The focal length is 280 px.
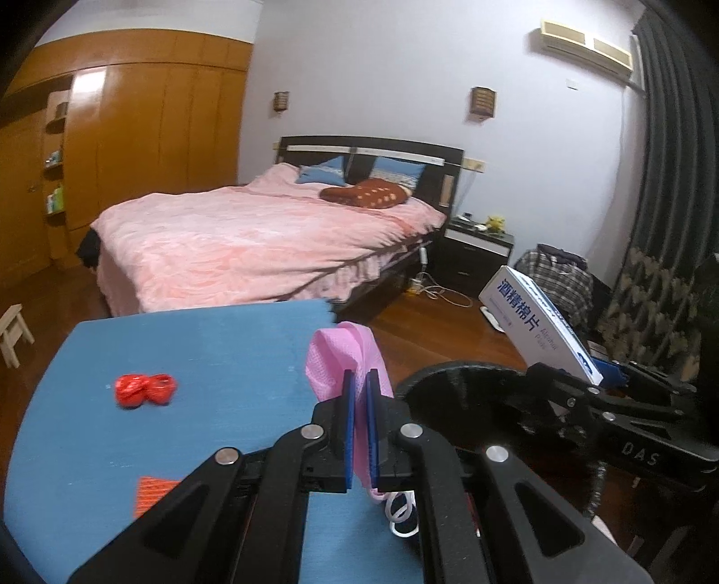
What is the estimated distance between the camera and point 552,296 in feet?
5.366

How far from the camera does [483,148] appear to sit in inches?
70.59

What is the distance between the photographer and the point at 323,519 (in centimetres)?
19.7

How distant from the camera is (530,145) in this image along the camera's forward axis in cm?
159.1

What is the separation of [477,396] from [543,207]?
6.403 feet

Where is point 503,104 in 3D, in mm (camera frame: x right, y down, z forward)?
(1120, -1487, 1570)

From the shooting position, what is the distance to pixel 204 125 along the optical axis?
248.7 centimetres

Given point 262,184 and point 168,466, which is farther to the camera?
point 262,184

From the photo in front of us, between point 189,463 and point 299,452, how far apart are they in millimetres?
277

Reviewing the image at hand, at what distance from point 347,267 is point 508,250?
3.854 feet

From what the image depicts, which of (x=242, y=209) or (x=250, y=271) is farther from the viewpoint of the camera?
(x=242, y=209)

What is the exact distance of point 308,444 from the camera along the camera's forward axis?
0.221 feet

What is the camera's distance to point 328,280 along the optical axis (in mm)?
1015

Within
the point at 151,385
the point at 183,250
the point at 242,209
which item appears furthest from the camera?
the point at 242,209

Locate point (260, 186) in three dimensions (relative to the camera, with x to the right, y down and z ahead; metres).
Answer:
(-0.881, -0.946, 2.229)

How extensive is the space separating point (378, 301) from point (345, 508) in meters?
1.243

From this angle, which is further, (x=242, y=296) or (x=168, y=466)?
(x=242, y=296)

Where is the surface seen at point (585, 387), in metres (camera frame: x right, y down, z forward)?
(0.121, 0.049, 0.104)

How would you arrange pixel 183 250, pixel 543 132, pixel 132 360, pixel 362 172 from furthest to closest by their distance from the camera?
1. pixel 362 172
2. pixel 543 132
3. pixel 183 250
4. pixel 132 360

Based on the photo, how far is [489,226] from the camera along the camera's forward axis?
6.117ft

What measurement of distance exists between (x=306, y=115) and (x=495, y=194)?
6.686 feet

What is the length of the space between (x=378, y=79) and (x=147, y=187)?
260.0 cm

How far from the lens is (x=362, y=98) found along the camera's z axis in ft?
6.929
